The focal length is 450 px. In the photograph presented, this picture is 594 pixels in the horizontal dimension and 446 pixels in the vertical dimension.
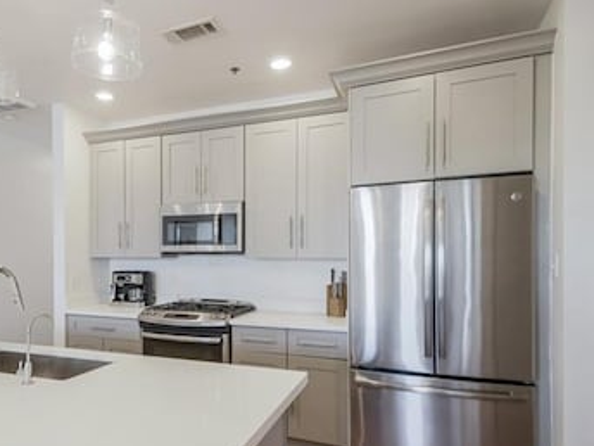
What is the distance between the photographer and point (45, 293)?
4883 mm

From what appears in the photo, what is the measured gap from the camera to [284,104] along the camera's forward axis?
11.7 ft

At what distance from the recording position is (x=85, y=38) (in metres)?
1.53

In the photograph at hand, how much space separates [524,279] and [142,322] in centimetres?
235

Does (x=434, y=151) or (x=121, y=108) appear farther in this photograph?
(x=121, y=108)

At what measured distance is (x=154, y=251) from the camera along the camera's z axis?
11.8ft

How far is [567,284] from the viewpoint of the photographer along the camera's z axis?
7.63ft

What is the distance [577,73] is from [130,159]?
2.95 metres

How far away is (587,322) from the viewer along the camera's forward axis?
2.29 meters

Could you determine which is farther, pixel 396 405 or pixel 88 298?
pixel 88 298

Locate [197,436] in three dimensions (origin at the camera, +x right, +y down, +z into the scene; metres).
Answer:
(-0.23, 0.49, 0.97)

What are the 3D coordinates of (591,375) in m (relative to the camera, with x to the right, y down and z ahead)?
(1.28, 0.70, 2.27)

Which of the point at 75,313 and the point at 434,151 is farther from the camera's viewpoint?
the point at 75,313

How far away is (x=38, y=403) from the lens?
1118mm

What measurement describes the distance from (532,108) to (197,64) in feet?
6.26

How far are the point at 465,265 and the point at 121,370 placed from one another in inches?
71.5

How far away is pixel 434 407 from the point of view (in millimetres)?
2524

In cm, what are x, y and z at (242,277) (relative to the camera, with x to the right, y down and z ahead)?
(-48, 47, 372)

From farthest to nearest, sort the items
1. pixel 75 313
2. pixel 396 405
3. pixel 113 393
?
pixel 75 313, pixel 396 405, pixel 113 393

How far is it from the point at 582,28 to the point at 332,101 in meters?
1.38

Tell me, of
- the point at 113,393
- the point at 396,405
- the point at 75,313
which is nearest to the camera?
the point at 113,393

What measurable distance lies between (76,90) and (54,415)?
113 inches

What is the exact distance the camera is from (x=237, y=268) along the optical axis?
3733 millimetres
